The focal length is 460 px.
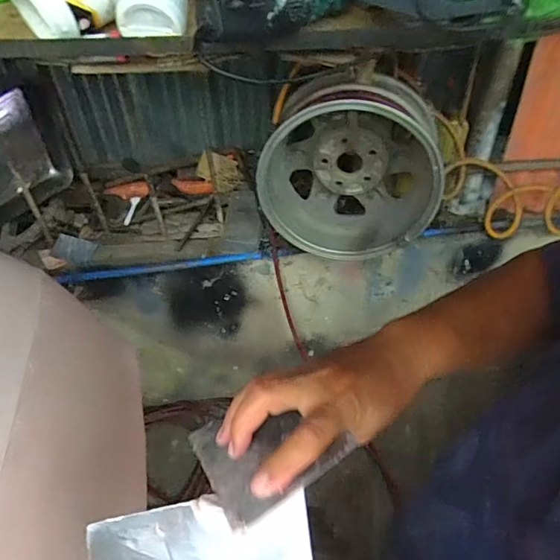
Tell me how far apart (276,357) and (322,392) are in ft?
4.080

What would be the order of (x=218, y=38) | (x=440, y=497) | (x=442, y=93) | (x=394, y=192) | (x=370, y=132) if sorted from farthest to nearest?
(x=442, y=93)
(x=394, y=192)
(x=370, y=132)
(x=218, y=38)
(x=440, y=497)

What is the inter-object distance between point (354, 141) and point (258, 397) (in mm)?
832

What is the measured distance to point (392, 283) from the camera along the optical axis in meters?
1.378

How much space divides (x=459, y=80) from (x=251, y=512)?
1.283 metres

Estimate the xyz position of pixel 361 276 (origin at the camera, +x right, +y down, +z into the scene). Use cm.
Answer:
(23.8, -1.0, 134.3)

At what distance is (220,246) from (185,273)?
12.9cm

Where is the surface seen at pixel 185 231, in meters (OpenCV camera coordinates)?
(-0.263, -0.135, 1.275)

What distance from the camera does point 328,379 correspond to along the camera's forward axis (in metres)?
0.338

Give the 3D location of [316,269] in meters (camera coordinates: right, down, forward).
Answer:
(0.103, -0.031, 1.309)

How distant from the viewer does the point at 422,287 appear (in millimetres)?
1411

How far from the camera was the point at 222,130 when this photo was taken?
4.678ft

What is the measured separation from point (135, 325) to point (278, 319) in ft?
1.441

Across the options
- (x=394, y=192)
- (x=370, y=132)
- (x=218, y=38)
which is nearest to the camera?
(x=218, y=38)

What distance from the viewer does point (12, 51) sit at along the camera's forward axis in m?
0.713

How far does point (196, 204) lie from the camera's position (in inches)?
50.63

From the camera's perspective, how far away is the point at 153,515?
0.302 meters

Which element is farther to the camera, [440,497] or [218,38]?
[218,38]

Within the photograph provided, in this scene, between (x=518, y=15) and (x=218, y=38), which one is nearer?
(x=218, y=38)

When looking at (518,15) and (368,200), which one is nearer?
(518,15)

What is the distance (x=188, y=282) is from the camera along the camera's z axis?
1.309 m

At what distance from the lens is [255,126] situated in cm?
141.3

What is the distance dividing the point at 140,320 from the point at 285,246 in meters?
0.508
